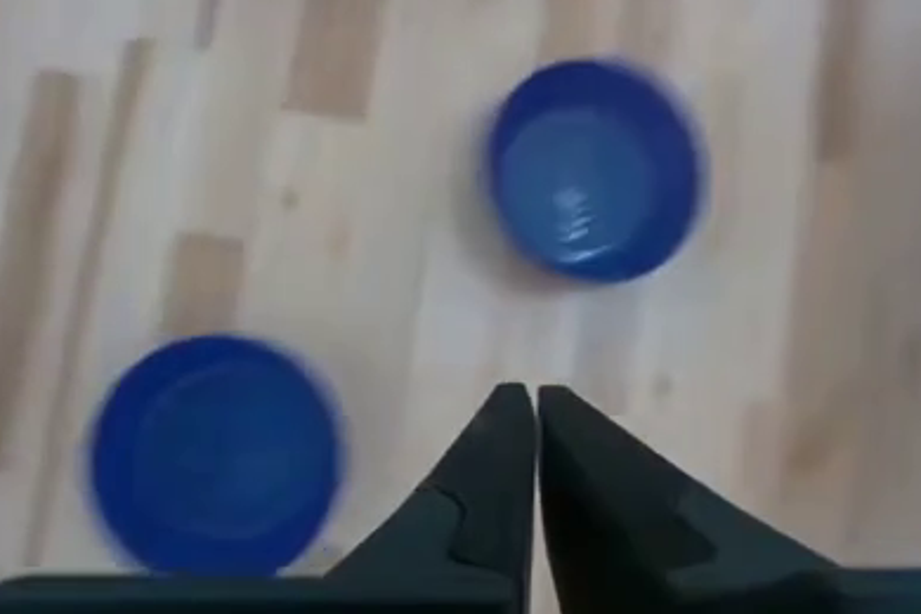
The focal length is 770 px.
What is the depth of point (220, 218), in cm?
40.3
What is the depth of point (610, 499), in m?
0.07
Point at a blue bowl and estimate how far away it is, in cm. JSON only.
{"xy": [216, 430], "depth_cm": 39.0}
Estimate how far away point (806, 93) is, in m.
0.46
